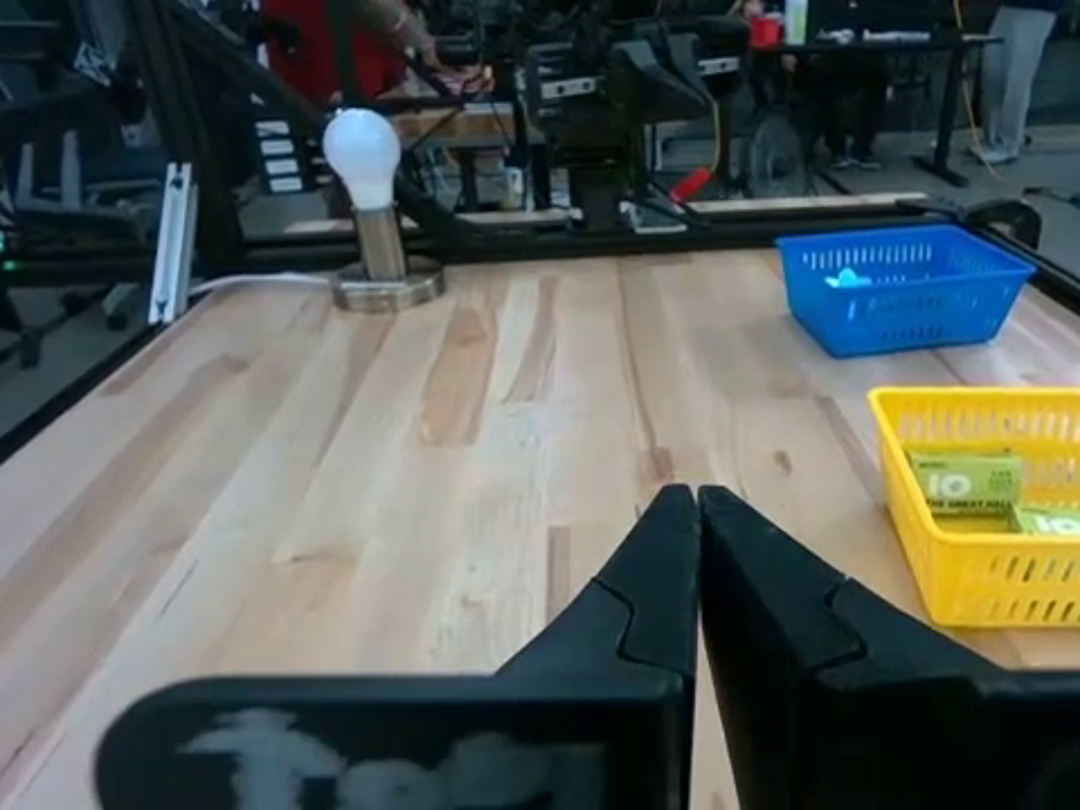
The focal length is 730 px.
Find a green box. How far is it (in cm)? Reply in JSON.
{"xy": [970, 482], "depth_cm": 34.3}
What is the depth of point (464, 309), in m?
0.604
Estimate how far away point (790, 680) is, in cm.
6.3
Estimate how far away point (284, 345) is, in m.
0.551
